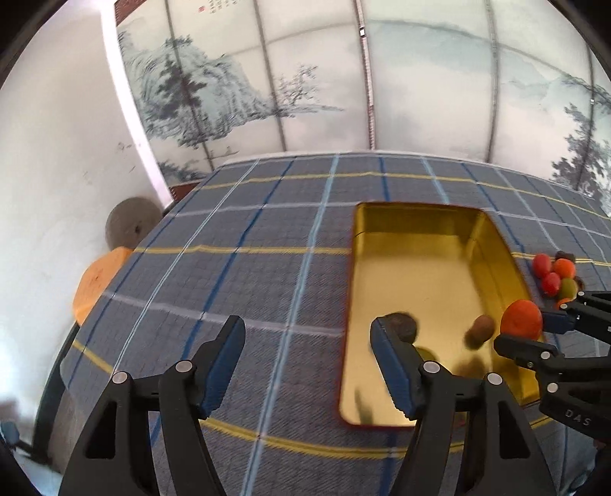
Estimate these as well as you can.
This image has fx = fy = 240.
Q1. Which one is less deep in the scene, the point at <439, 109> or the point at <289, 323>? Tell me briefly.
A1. Closer: the point at <289, 323>

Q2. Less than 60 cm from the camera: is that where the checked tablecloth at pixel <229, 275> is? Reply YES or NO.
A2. YES

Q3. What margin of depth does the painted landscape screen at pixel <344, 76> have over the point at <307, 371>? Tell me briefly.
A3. Roughly 48.2 cm.

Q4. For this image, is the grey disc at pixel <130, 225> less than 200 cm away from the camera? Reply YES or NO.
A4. YES

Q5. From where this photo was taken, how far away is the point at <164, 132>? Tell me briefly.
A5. Approximately 112.0 cm.

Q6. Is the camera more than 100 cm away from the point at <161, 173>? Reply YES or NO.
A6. YES

